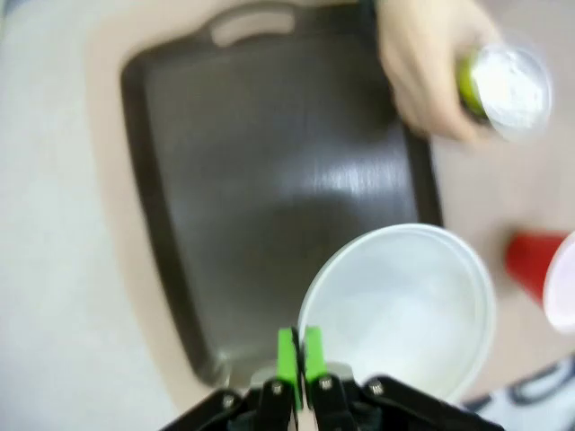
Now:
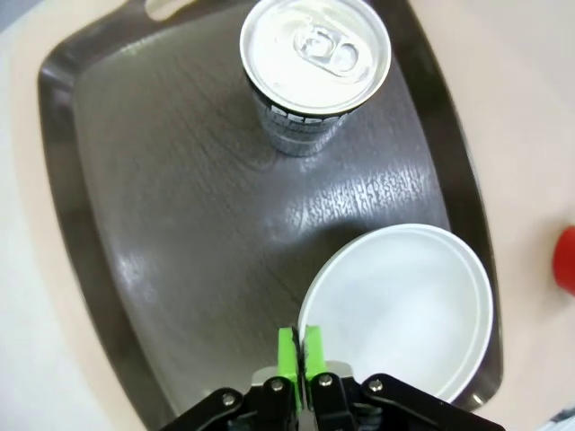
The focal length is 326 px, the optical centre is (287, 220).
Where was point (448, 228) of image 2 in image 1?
[415, 215]
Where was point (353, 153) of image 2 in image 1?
[352, 155]
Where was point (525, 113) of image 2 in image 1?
[492, 135]
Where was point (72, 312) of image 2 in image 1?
[134, 251]
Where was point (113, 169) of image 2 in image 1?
[181, 149]
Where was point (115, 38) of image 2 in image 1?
[186, 51]
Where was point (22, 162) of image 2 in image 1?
[102, 135]
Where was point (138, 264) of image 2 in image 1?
[194, 217]
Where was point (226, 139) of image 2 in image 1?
[266, 137]
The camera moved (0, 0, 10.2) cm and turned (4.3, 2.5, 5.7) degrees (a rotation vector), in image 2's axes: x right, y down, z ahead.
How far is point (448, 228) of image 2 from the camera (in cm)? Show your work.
Match in image 1: (415, 215)
Lens distortion: too large to triangulate
Depth by eye ≈ 21.8 cm
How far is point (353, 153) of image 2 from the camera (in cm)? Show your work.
Match in image 1: (352, 155)
Lens distortion: small
Corrected for the turn = (352, 155) rotated by (-4.3, -2.5, -5.7) degrees = (331, 175)
Parallax in x = 331 - 353 = -22 px
Pixels from centre = 331 - 287 = 44 px
Depth = (focal length · move right - pixels from centre · move ahead) / parallax = (326 · 0 - 44 · 10.2) / (-22) = (0 - 448.8) / (-22) = -448.8 / (-22) = 20.4 cm
